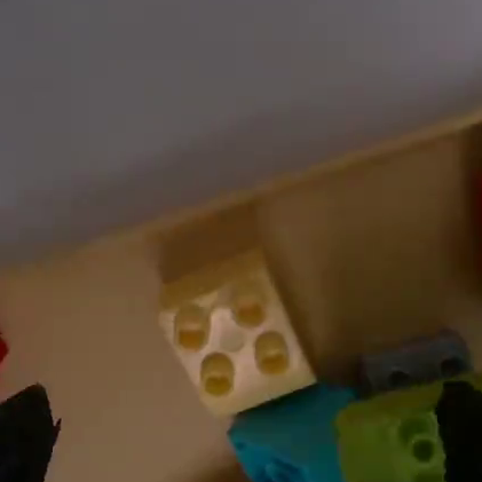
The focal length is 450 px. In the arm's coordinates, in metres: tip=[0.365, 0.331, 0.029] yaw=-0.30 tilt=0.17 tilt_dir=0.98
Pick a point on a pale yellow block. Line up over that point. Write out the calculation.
Pale yellow block: at (234, 332)
Going straight down, the gripper lands at: (242, 341)
Error right in the image ≈ -0.002 m
Error up in the image ≈ 0.003 m
Image right, in the arm's axes = (cos(yaw), sin(yaw)) = (cos(-0.30), sin(-0.30)) = (0.955, -0.296)
Image up, in the arm's axes = (-sin(yaw), cos(yaw)) = (0.296, 0.955)
Move = error right × image right + error up × image up = -0.002 × (0.955, -0.296) + 0.003 × (0.296, 0.955) = (-0.001, 0.003) m
Goal = tip + move = (0.365, 0.331) + (-0.001, 0.003) = (0.364, 0.334) m
Distance to move = √((-0.001)² + 0.003²) = 0.003 m
Lined up already (within 0.02 m)? 0.003 < 0.02, so yes
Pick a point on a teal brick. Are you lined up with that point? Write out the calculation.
Teal brick: at (293, 455)
Going straight down, the gripper lands at: (242, 341)
Error right in the image ≈ 0.014 m
Error up in the image ≈ -0.032 m
Image right, in the arm's axes = (cos(yaw), sin(yaw)) = (cos(-0.30), sin(-0.30)) = (0.955, -0.296)
Image up, in the arm's axes = (-sin(yaw), cos(yaw)) = (0.296, 0.955)
Move = error right × image right + error up × image up = 0.014 × (0.955, -0.296) + (-0.032) × (0.296, 0.955) = (0.004, -0.035) m
Goal = tip + move = (0.365, 0.331) + (0.004, -0.035) = (0.369, 0.296) m
Distance to move = √(0.004² + (-0.035)²) = 0.035 m
Lined up (within 0.02 m)? 0.035 ≥ 0.02, so no
